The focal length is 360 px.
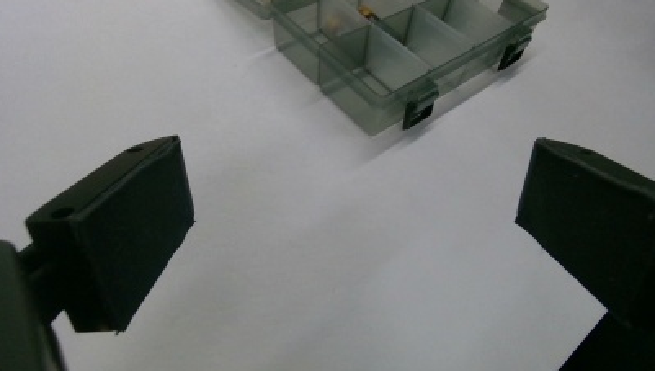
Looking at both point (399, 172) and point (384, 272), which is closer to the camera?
point (384, 272)

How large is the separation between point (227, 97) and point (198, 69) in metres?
0.040

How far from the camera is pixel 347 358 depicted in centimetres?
17.6

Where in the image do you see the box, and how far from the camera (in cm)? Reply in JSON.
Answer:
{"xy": [414, 36], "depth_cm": 29.7}

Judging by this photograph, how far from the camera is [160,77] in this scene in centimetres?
27.5

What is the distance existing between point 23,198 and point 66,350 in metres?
0.098

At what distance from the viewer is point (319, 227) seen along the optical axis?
21.3cm

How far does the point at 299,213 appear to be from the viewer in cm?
21.8

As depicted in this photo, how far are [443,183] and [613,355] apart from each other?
0.423ft

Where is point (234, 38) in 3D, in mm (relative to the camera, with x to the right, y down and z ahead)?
(-81, -128, 307)

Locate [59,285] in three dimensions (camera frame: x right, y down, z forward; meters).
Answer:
(-0.046, 0.017, 0.061)

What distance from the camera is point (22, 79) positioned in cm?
26.3

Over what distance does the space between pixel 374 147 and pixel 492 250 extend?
0.101m

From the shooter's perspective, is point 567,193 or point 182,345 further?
point 182,345

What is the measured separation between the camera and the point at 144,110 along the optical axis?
25.6 centimetres

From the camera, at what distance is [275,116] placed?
0.855 ft

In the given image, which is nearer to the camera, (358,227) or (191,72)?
(358,227)

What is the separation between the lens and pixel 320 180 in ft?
0.762
